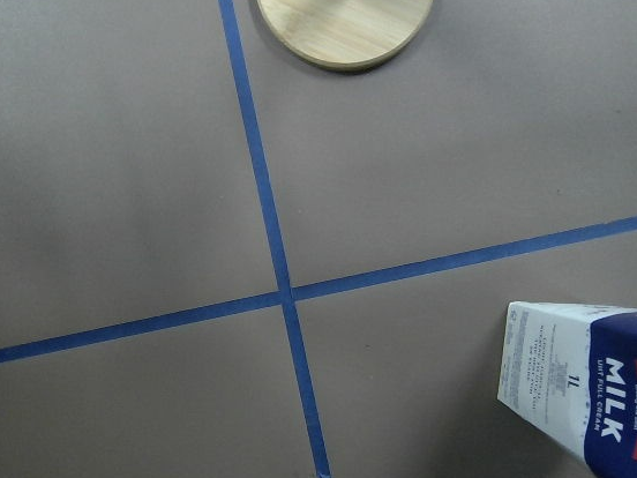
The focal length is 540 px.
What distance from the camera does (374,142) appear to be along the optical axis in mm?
380

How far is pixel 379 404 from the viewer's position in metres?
0.376

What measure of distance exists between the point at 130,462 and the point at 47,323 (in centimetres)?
11.3

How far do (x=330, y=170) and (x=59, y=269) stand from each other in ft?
0.663

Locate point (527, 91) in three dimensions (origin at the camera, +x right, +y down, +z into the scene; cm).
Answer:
(14.8, -10.4, 38.3)

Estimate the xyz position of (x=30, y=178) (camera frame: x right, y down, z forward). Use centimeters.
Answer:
(-20.1, -4.2, 37.2)

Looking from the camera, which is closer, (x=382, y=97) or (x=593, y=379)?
(x=593, y=379)

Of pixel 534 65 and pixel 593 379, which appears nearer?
pixel 593 379

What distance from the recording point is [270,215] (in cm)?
37.7

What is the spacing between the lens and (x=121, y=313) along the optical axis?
1.221ft

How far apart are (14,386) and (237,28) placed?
0.295 m

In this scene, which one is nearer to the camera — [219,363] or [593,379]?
[593,379]

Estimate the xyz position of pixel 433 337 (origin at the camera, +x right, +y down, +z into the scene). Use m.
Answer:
(0.081, 0.069, 0.378)

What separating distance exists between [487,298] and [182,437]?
0.768ft

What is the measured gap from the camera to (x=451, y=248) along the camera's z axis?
38.0cm

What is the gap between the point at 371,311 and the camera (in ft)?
1.237

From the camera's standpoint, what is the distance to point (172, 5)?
0.377m

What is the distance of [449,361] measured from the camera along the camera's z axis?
37.8 cm

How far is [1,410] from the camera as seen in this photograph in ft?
1.207

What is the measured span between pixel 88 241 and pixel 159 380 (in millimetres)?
109

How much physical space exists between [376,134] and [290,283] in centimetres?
12.1
